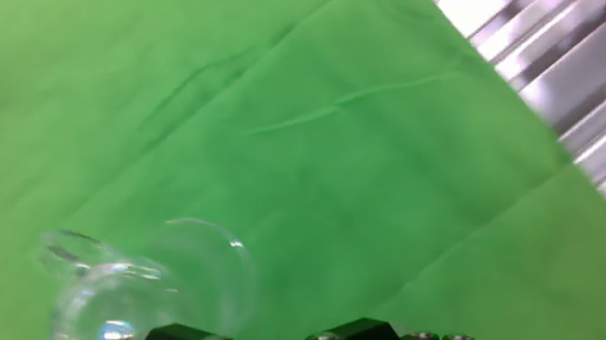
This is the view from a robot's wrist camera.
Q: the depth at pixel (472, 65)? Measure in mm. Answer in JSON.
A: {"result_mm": 385}
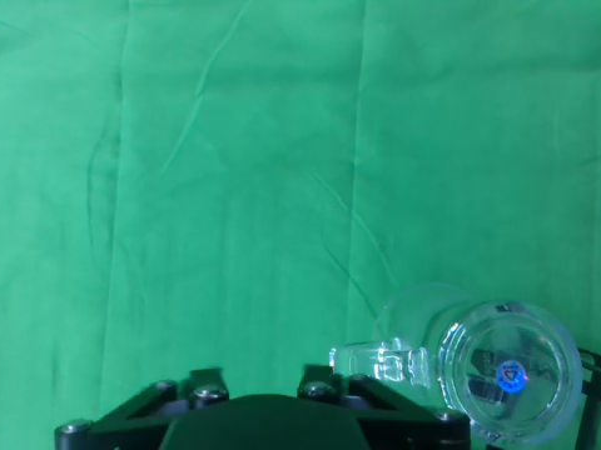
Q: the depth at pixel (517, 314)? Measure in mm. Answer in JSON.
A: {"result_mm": 300}
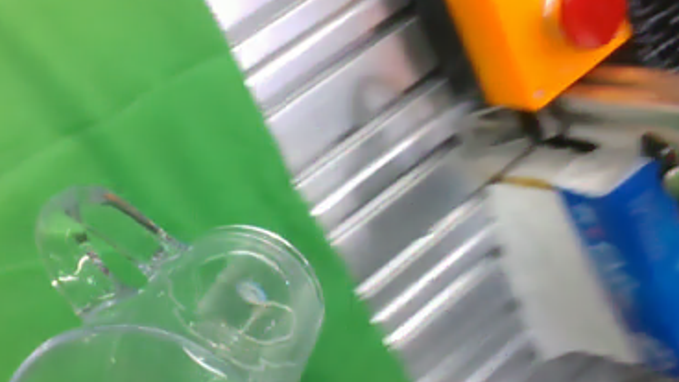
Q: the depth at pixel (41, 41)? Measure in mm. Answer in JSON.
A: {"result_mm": 353}
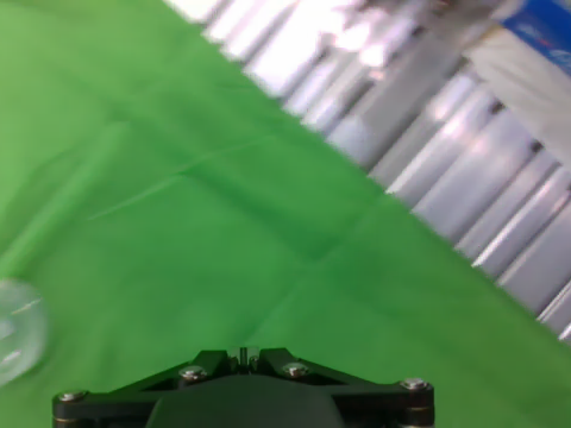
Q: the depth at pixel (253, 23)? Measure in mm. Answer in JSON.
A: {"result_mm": 342}
